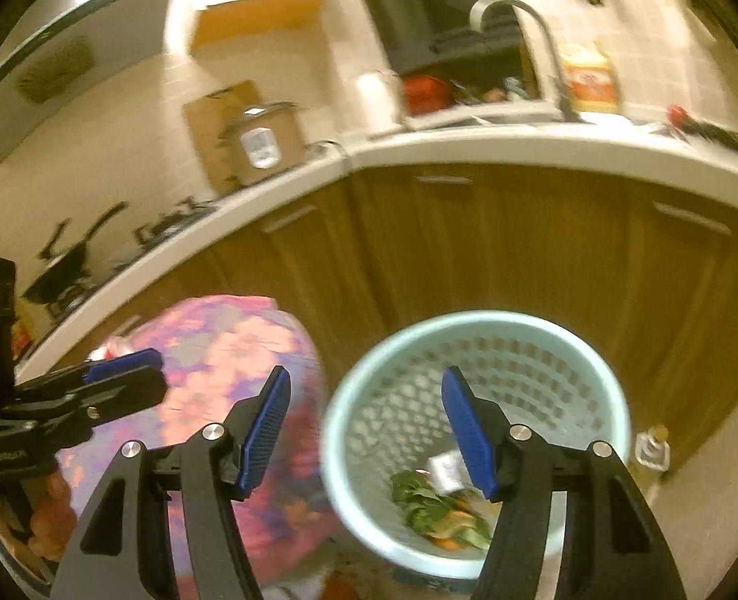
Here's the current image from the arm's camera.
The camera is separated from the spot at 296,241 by 0.715 metres.
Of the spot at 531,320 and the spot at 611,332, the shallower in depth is the spot at 531,320.
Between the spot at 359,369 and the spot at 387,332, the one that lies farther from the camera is the spot at 387,332.
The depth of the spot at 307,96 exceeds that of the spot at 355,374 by 0.809 metres.
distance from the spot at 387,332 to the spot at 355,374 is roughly 0.705 metres
